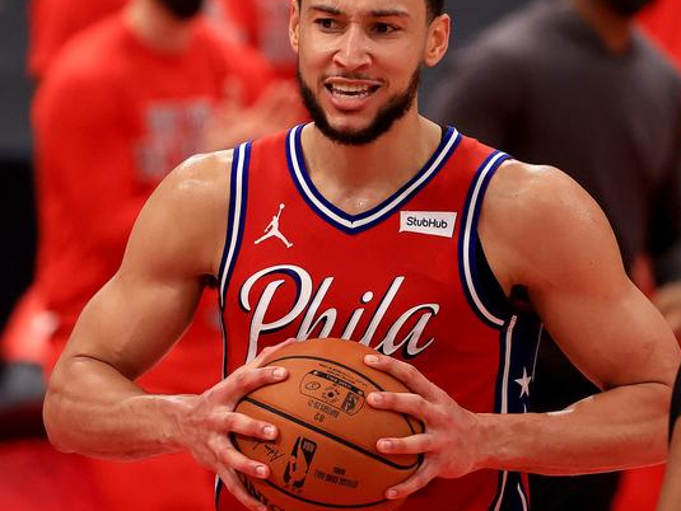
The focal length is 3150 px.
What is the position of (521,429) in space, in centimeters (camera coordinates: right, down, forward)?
(34, 33, 601)

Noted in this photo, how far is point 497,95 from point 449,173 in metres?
3.08

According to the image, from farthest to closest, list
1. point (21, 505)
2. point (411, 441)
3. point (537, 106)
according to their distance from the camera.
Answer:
point (21, 505) > point (537, 106) > point (411, 441)

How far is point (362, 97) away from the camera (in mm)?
6057

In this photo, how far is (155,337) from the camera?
647 centimetres

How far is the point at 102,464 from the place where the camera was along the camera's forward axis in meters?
10.6

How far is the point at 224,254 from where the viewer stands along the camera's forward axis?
6375mm

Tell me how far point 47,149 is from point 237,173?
4444 mm

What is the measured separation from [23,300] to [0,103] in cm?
189

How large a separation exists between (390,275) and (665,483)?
1.59 metres

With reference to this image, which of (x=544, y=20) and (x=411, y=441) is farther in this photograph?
(x=544, y=20)

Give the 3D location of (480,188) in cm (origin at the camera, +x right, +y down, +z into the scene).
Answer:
(28, -13, 630)

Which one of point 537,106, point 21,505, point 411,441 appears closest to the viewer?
point 411,441

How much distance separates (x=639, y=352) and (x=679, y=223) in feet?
14.0

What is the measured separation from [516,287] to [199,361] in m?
4.15

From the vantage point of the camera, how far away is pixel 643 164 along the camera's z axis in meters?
9.91

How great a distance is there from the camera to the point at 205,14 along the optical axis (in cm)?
1277

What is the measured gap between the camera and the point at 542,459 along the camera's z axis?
6035 millimetres

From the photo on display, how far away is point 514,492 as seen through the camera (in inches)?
263

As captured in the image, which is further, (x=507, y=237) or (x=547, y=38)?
(x=547, y=38)

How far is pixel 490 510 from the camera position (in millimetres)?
6586

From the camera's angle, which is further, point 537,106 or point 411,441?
point 537,106

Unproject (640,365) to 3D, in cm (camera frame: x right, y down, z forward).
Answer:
(59, 22, 620)
